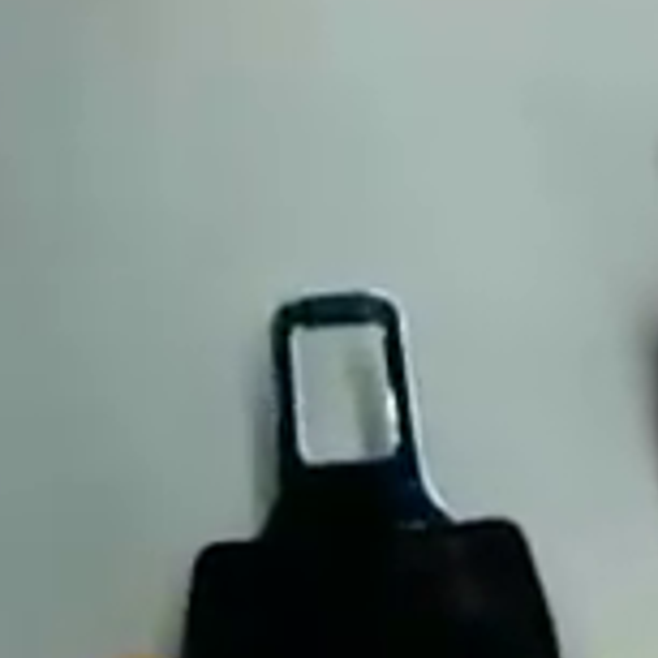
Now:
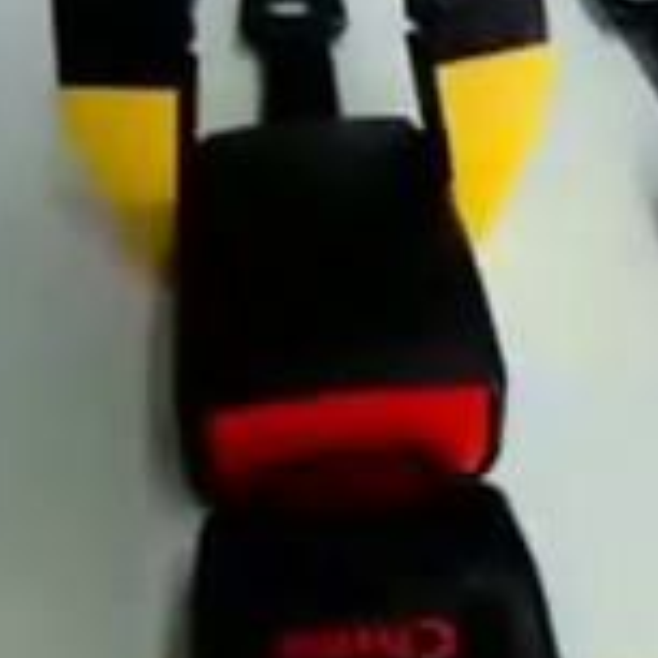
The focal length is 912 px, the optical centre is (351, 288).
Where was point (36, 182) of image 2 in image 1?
out of view
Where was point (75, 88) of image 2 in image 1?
out of view
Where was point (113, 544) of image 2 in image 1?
out of view
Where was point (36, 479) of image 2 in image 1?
out of view
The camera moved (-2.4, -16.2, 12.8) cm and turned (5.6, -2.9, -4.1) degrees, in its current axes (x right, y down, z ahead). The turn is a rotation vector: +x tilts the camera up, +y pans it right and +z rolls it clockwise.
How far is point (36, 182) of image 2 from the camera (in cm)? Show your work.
Same point in image 1: out of view, so can't triangulate
Estimated depth ≈ 20.4 cm
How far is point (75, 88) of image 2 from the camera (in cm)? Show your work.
Same point in image 1: out of view, so can't triangulate
Estimated depth ≈ 14.8 cm
